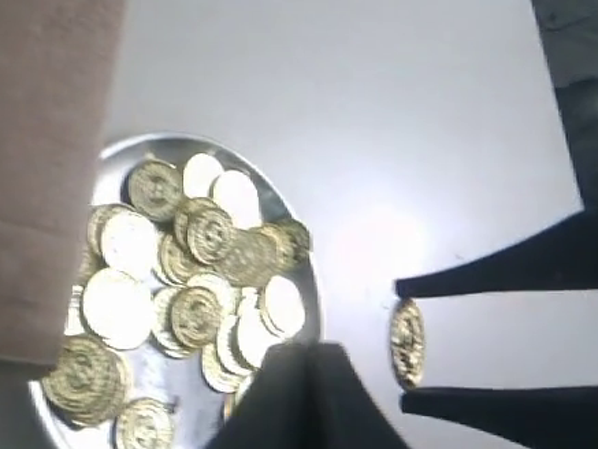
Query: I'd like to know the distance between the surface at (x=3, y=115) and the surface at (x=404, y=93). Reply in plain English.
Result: The distance is about 46.6 cm.
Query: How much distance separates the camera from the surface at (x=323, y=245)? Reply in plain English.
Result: About 47.8 cm from the camera.
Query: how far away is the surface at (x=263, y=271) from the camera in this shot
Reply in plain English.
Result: It's 41.2 cm away.
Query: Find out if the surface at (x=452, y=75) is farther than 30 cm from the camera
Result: Yes.
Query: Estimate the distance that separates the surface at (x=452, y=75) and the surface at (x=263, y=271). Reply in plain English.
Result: Roughly 39.3 cm in a straight line.
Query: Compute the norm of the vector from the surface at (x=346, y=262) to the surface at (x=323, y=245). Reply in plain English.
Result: I get 2.7 cm.
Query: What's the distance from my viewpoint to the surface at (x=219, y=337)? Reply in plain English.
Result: Roughly 38.3 cm from the viewpoint.
